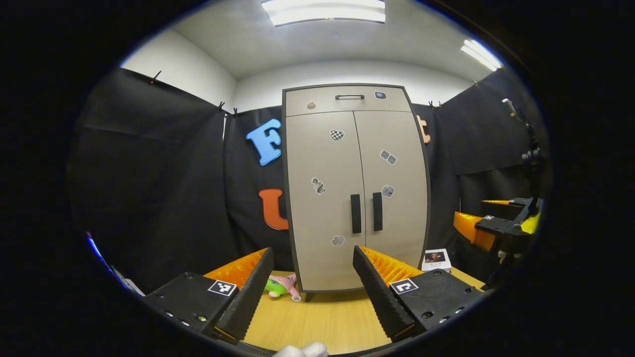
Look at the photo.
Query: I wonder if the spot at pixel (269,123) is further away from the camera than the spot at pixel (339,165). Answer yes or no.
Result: Yes
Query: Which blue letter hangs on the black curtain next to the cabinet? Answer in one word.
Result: F
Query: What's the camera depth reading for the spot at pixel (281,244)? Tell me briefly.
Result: 96.6 centimetres.
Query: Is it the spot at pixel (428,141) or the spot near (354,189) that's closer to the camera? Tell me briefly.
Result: It's the spot near (354,189).
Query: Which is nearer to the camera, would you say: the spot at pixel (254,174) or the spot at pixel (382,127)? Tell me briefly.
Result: The closer one is the spot at pixel (382,127).
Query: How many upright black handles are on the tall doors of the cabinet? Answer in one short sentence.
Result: There are two upright black handles.
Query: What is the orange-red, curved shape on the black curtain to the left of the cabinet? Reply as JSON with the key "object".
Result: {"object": "letter U"}
